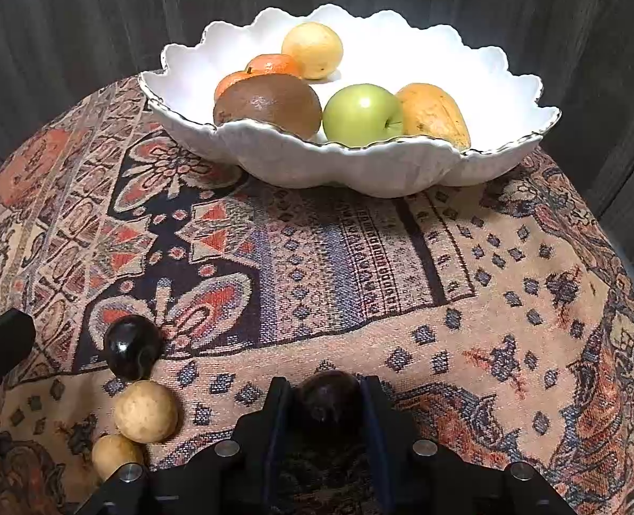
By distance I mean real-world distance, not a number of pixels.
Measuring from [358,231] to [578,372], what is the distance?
0.449 ft

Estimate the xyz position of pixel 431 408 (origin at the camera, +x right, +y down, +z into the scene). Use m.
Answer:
(0.047, 0.060, 0.117)

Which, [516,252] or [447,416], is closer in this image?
[447,416]

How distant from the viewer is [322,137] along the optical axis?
0.644 feet

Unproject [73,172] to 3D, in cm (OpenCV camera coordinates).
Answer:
(-21.1, -8.2, 22.2)

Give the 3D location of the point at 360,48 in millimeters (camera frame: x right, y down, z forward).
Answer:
(42, -215, 283)

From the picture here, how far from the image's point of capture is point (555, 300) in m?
0.140

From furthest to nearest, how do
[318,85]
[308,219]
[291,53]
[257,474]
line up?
1. [318,85]
2. [291,53]
3. [308,219]
4. [257,474]

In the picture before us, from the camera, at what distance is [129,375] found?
0.116 metres

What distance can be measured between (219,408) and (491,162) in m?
0.161

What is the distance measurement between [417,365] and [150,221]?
170mm

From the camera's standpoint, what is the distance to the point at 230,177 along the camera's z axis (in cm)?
20.5

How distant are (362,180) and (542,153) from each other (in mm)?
209

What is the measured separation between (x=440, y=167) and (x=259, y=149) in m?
0.073

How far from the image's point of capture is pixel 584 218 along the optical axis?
18.9 centimetres

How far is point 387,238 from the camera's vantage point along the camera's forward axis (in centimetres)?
17.0

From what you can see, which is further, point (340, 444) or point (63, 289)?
point (63, 289)

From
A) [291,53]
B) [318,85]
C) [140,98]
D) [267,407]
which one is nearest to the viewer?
[267,407]

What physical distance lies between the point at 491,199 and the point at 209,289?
7.10 inches

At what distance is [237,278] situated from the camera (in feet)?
0.520

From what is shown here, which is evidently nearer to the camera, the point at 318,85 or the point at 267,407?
the point at 267,407

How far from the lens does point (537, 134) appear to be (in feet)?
0.395

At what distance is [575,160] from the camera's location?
0.900 ft
